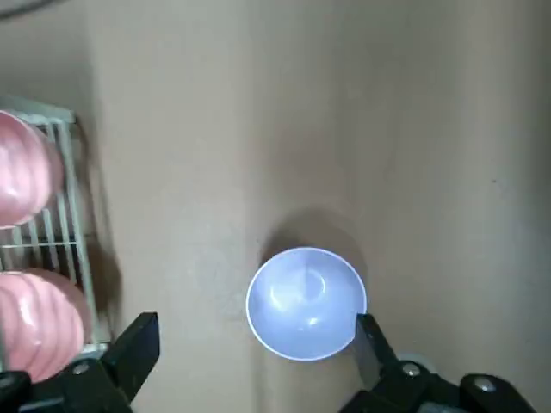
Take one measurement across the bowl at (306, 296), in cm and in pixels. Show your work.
Physical size ≈ 13.4 cm
Opposite edges: (279, 354), (331, 252)
Apparent size = √((331 - 279)² + (354 - 252)²) = 114 px
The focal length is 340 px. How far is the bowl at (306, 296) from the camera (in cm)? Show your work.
Distance from the camera = focal length · physical size / apparent size = 340 · 13.4 / 114 = 40.0 cm
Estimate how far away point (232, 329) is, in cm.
43.7
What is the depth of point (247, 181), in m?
0.41
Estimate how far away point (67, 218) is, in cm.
40.9
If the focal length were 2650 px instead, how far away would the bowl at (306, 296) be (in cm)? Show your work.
Distance from the camera = focal length · physical size / apparent size = 2650 · 13.4 / 114 = 311.5 cm
